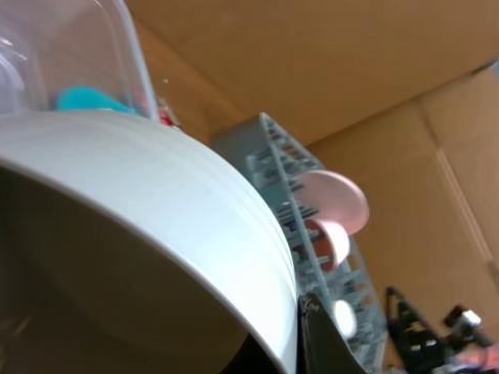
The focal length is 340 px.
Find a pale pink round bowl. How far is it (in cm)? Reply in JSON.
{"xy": [330, 192], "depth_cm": 69.7}
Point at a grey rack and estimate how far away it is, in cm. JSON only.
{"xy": [267, 156], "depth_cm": 55.6}
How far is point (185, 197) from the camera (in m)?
0.065
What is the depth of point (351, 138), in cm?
118.0
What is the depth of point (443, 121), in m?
1.093
